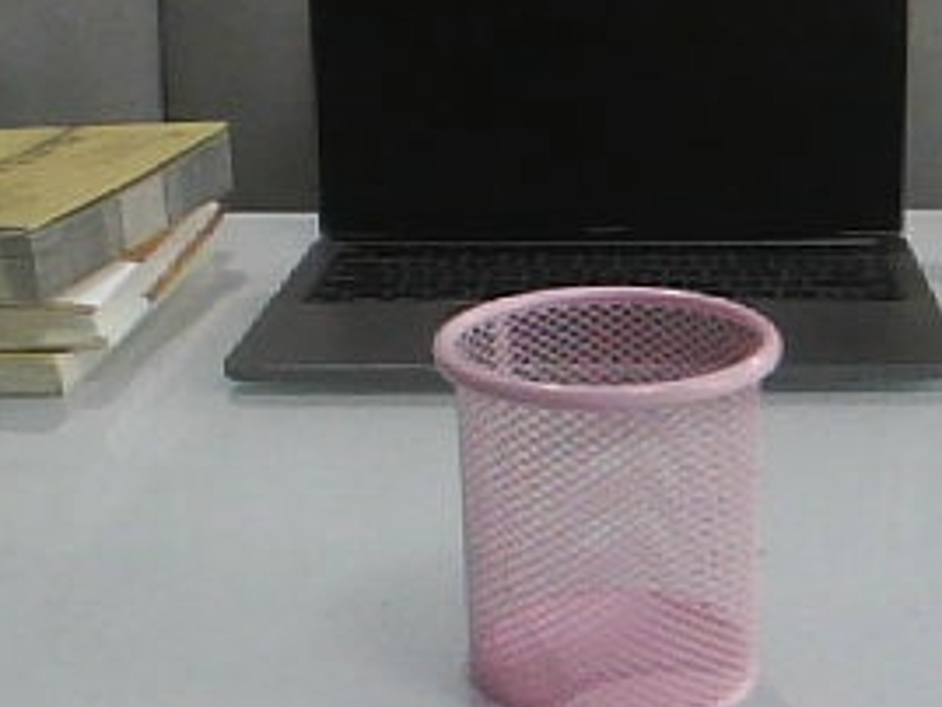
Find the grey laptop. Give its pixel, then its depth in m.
(628, 43), 0.864 m
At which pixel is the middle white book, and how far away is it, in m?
(96, 309), 0.706 m
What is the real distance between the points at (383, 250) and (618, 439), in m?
0.50
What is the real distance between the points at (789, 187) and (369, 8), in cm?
22.9
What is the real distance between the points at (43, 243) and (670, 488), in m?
0.37
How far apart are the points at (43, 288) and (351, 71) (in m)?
0.25
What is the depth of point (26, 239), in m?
0.68
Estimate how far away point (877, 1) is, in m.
0.86
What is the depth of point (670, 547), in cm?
43.0
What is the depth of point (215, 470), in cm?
63.2
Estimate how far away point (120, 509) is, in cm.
59.7
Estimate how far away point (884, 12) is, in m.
0.86
